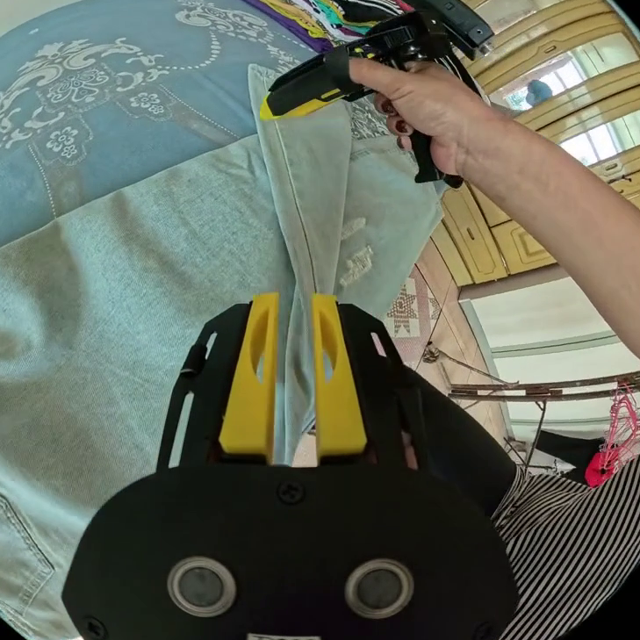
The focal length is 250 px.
Give me the depth of the surface at column 128, row 194.
138 mm.
Tell me the distance between the surface at column 80, row 401 and the surface at column 183, row 218.
156 mm.
depth of the surface at column 224, row 98
208 mm.
the depth at the surface at column 183, row 218?
162 mm.
depth from camera for the surface at column 147, row 237
146 mm.
Would you say the surface at column 302, row 203 lies more than 350 mm from where the camera is? Yes or no?
No.
How far off is the surface at column 244, row 88 from whoever took this picture?
226 mm.
How long would a straight line from the surface at column 224, row 98 to the surface at column 128, row 194 be?
189 mm.
